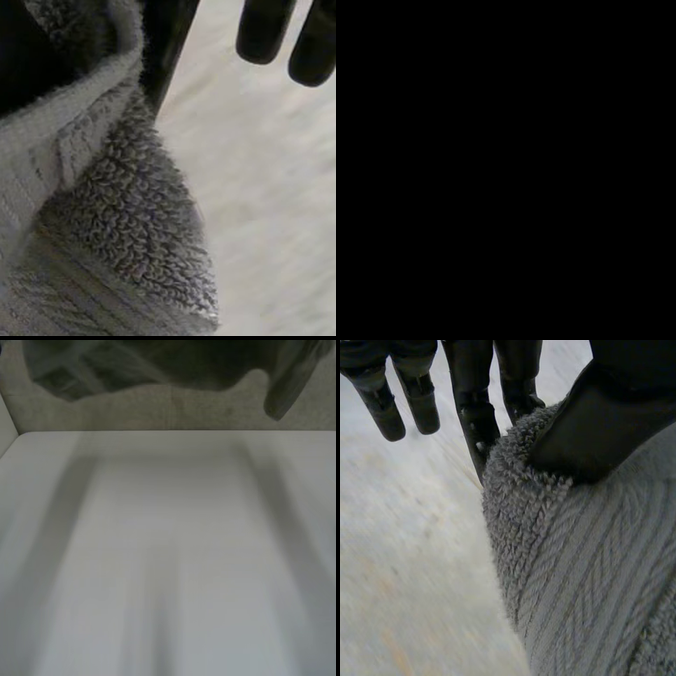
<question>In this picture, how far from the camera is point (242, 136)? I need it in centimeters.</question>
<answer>62.3 cm</answer>
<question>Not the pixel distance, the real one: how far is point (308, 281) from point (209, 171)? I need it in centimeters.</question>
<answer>16.4 cm</answer>
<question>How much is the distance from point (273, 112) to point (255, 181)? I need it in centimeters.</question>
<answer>8.7 cm</answer>
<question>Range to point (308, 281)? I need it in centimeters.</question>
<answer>58.4 cm</answer>
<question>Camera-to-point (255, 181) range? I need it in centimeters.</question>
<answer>61.0 cm</answer>
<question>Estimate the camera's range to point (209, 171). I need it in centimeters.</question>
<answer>61.4 cm</answer>
